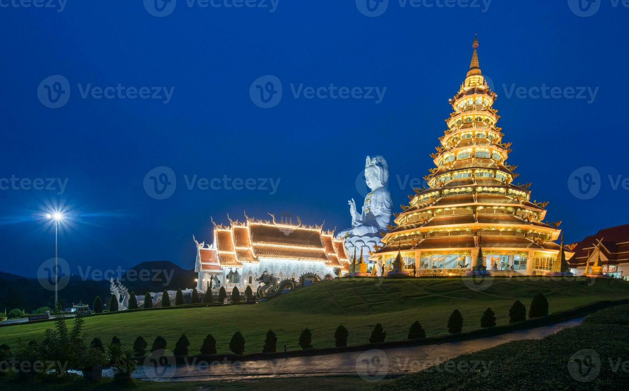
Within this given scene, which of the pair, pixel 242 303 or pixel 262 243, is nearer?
pixel 242 303

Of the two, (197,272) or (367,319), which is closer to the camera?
(367,319)

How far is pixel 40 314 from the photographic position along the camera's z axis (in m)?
42.1

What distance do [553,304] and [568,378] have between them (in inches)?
718

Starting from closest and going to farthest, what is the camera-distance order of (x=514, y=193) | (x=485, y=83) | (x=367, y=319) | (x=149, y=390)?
(x=149, y=390), (x=367, y=319), (x=514, y=193), (x=485, y=83)

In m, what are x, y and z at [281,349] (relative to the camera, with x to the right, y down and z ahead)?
(-1.47, 6.79, 17.38)

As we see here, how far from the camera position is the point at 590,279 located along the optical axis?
28109 mm

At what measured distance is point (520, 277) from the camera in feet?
97.5

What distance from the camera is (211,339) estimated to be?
16797mm

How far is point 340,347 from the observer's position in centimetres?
1602

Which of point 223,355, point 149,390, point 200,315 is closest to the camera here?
point 149,390

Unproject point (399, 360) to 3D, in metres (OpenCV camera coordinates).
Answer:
(2.90, 5.62, 13.48)

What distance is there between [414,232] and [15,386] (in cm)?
3387

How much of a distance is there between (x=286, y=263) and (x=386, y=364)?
41187 mm

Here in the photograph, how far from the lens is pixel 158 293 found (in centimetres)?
4491

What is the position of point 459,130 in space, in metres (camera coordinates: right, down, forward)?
(16.45, -7.36, 44.78)

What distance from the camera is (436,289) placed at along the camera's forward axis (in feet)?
90.6

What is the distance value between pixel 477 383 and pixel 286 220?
52851mm

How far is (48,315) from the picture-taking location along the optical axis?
3847cm

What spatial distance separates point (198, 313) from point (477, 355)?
1047 inches

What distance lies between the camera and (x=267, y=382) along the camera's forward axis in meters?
12.3

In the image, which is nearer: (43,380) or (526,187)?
(43,380)

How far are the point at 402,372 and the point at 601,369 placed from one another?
587 centimetres
